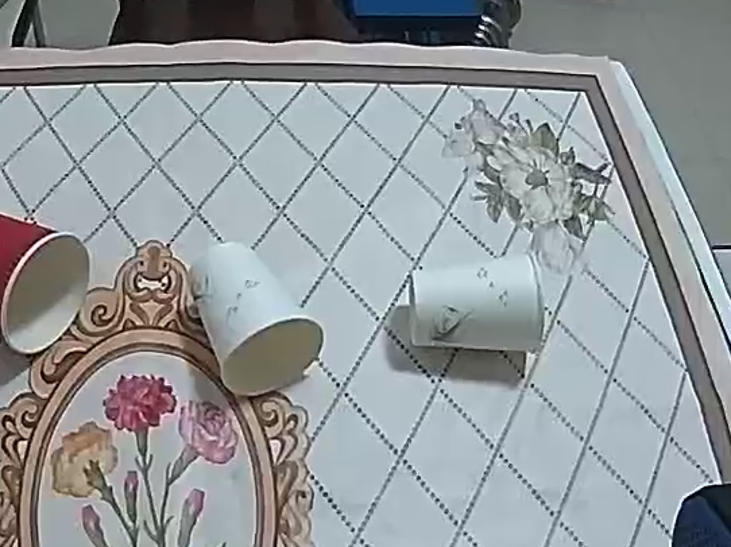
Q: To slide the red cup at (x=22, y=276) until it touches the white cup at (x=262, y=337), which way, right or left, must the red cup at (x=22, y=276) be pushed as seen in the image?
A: Right.
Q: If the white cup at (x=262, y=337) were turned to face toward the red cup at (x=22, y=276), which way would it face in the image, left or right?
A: Left.
